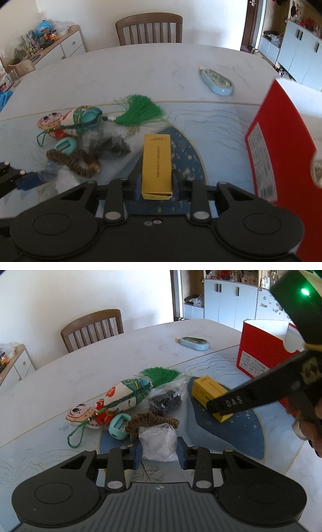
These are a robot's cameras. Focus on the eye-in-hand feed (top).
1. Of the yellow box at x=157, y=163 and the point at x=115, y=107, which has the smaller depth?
The yellow box at x=157, y=163 is the nearer one.
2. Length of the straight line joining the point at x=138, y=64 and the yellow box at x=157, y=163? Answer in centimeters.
29.7 cm or so.
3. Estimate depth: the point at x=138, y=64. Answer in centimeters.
34.4 cm from the camera.
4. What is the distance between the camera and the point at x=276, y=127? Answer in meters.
The point at x=276, y=127 sits about 0.121 m away.
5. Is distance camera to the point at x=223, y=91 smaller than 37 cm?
yes
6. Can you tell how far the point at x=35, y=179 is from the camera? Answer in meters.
About 0.120 m.
